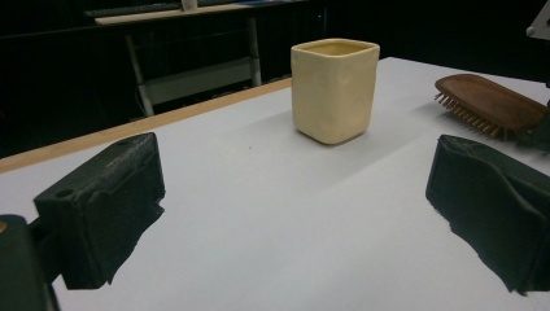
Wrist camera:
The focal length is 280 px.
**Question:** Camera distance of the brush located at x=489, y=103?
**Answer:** about 34.9 cm

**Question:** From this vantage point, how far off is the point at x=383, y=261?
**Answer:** about 20.8 cm

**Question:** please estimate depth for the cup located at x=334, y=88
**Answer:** about 30.5 cm

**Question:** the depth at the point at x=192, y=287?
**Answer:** about 19.7 cm

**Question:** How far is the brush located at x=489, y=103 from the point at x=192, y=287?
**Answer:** about 39.3 cm

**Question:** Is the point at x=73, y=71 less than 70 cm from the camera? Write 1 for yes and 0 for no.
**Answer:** 0

